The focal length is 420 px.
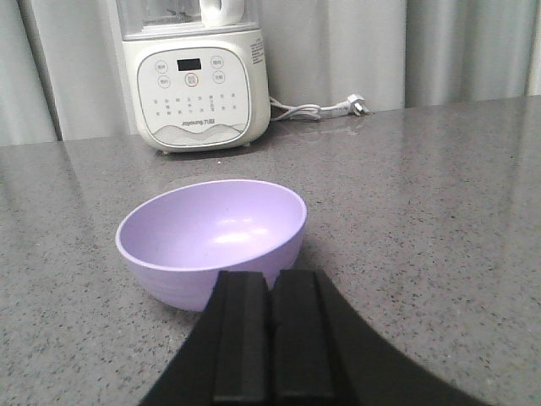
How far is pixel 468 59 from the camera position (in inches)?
30.87

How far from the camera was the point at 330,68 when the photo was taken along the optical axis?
756 mm

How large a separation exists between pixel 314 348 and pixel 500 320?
23.6 cm

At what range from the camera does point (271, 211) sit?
0.339m

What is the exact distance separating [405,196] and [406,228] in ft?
0.223

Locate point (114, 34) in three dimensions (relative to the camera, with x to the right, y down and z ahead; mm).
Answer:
(-266, -263, 721)

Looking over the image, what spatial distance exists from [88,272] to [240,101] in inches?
12.12

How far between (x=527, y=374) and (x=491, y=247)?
130 millimetres

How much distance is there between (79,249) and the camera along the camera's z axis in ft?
1.292

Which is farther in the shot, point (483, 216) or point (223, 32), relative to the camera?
point (223, 32)

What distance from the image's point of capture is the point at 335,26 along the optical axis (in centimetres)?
73.6

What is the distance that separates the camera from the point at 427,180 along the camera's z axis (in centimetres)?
47.0

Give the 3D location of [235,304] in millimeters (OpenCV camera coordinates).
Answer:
(-8, 26, 94)

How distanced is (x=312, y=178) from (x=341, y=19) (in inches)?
14.54

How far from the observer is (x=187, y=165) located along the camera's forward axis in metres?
0.586

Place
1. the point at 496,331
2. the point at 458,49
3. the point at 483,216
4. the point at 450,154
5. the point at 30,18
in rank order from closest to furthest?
1. the point at 496,331
2. the point at 483,216
3. the point at 450,154
4. the point at 30,18
5. the point at 458,49

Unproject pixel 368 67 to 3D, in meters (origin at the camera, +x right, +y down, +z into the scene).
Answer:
(0.175, -0.217, 0.750)

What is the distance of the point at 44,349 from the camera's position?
277 millimetres

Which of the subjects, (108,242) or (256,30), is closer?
(108,242)

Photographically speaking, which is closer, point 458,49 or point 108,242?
point 108,242

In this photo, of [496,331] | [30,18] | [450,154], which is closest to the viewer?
[496,331]

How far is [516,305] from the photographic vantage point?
0.909ft

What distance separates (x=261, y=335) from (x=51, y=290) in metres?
0.311
